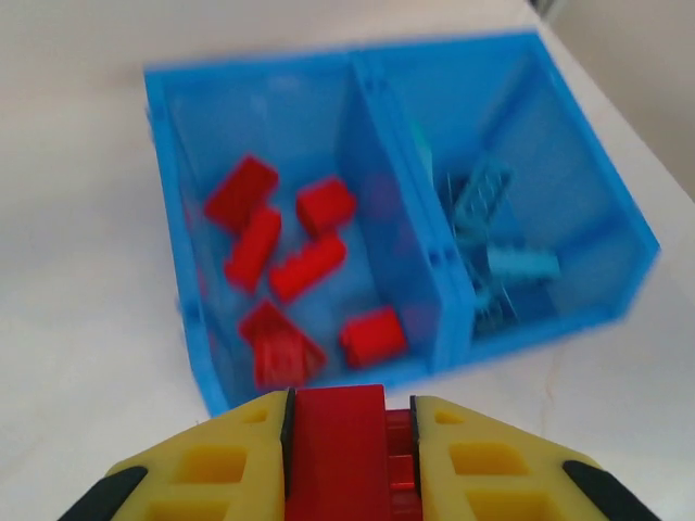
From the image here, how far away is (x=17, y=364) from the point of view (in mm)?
304

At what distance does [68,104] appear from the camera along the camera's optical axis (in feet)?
1.268

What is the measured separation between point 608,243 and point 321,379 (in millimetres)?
232

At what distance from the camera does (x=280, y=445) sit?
0.069 meters

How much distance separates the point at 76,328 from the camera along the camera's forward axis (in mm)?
318

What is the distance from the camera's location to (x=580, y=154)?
32.1cm

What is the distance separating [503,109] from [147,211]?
0.329 meters

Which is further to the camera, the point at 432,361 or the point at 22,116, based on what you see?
the point at 22,116

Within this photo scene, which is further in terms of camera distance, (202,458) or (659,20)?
(659,20)

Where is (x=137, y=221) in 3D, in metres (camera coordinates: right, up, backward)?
(-0.176, 0.032, -0.355)

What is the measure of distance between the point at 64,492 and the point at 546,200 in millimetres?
420

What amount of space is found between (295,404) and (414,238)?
19.5cm

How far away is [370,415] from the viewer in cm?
7.8

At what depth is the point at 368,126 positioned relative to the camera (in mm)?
302

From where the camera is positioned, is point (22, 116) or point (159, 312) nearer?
point (159, 312)

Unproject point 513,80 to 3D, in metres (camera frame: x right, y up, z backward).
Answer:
(0.143, 0.155, -0.368)

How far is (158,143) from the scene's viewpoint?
262 mm

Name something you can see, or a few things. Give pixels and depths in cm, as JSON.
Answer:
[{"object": "central divider", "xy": [396, 185], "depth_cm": 27.7}, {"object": "single red brick", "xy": [339, 429], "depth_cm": 7.6}]
